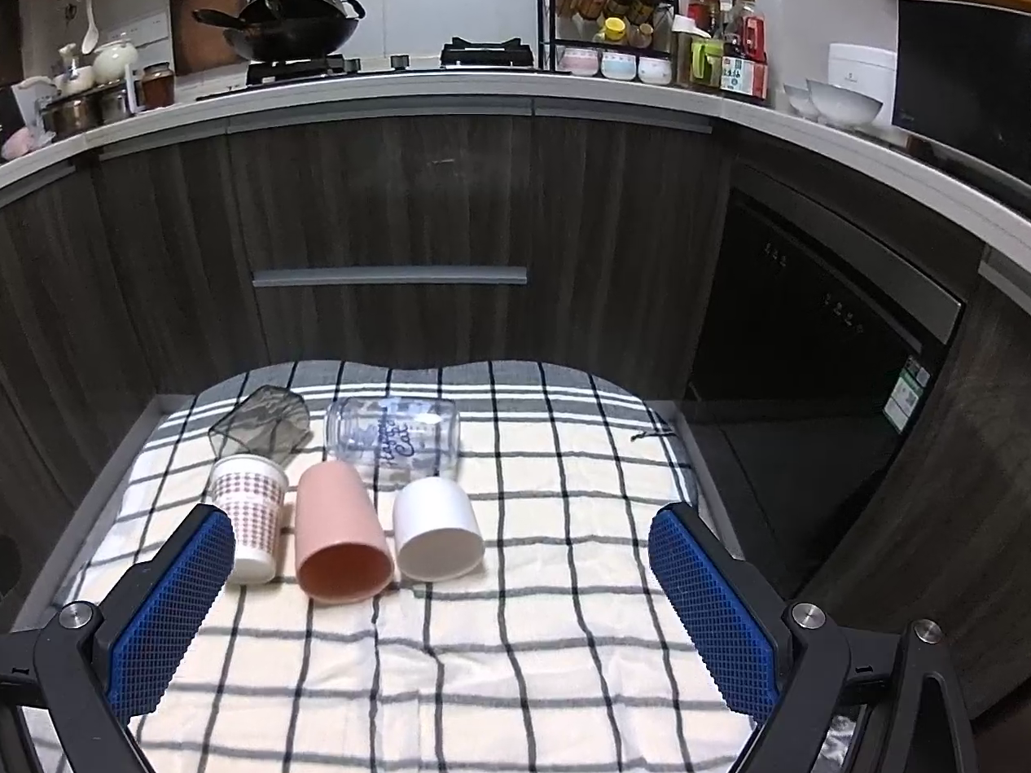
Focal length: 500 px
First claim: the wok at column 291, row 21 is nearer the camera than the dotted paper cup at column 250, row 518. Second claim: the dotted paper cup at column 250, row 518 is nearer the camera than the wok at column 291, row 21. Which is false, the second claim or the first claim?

The first claim.

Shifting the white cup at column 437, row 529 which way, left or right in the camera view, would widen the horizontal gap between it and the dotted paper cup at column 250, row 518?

Right.

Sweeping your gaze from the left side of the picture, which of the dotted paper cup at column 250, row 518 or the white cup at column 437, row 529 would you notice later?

The white cup.

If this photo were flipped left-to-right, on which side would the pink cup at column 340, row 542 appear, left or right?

Right.

